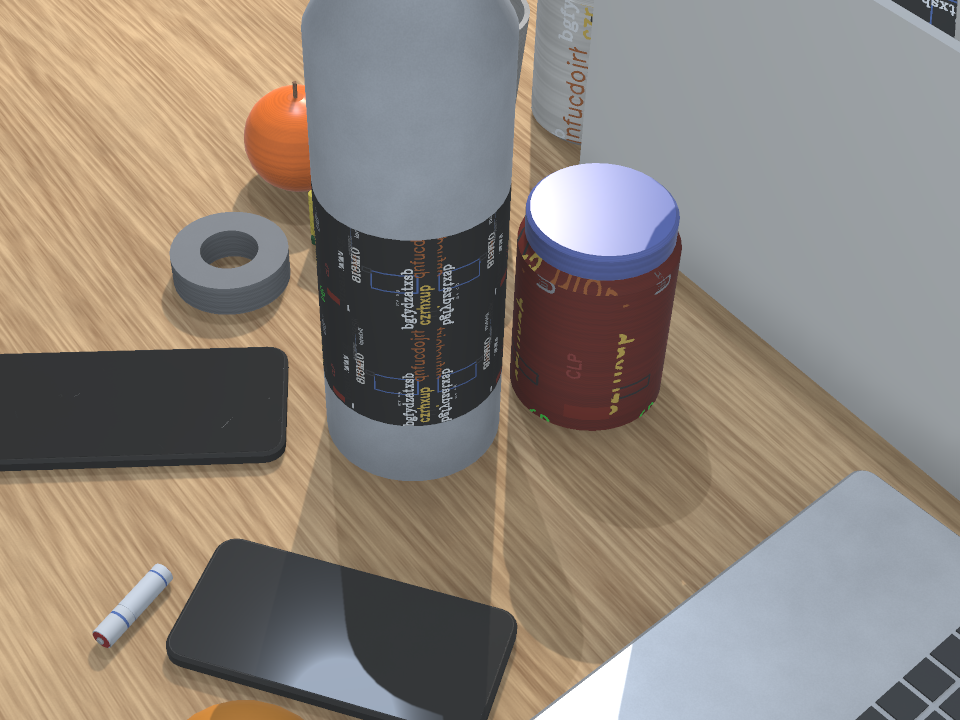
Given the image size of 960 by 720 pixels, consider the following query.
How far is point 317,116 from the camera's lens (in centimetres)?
61.9

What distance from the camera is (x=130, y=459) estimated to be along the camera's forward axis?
0.744 meters

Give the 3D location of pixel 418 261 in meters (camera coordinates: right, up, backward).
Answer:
(-0.026, 0.042, -0.647)

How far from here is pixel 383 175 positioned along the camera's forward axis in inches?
24.22

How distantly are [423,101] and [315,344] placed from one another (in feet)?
0.825

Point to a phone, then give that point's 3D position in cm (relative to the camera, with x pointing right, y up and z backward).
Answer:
[341,637], at (-6.1, -12.2, -67.2)

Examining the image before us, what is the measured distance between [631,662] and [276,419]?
0.221 metres

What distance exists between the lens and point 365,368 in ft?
2.294

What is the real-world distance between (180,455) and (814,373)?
0.330 m

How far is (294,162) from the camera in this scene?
867 mm

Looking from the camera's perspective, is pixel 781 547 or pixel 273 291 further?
pixel 273 291

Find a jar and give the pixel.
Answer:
(593, 295)

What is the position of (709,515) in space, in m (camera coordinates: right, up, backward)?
(0.111, -0.075, -0.737)

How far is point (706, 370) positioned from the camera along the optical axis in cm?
80.7

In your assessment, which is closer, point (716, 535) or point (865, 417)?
point (716, 535)

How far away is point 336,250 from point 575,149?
1.041ft

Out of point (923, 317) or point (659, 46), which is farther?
point (659, 46)

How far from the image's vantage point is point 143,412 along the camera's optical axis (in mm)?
764

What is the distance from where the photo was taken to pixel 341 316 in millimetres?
686
